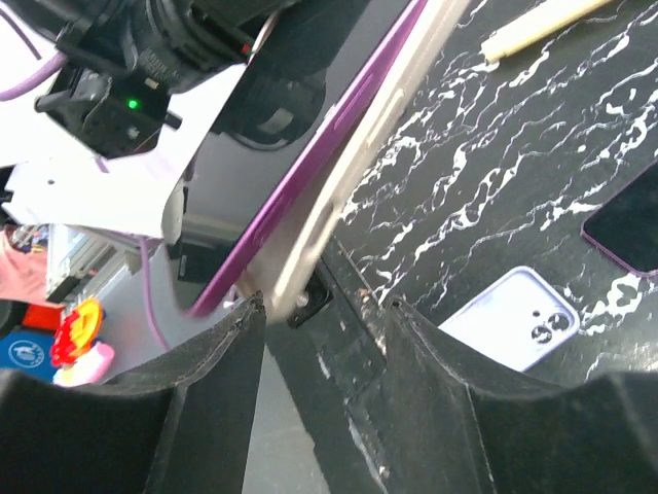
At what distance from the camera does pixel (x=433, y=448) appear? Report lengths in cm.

Approximately 8.1cm.

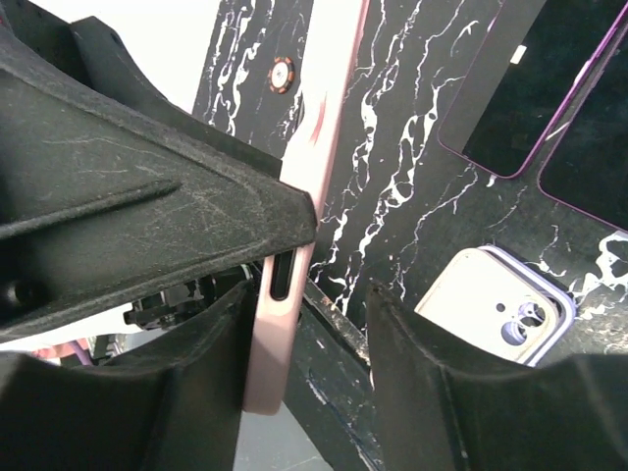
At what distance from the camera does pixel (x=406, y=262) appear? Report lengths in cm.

Approximately 32.6cm.

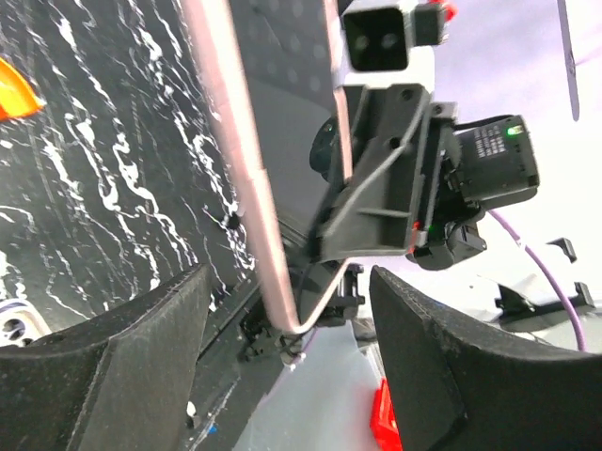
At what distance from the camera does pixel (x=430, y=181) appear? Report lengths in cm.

Approximately 22.5cm.

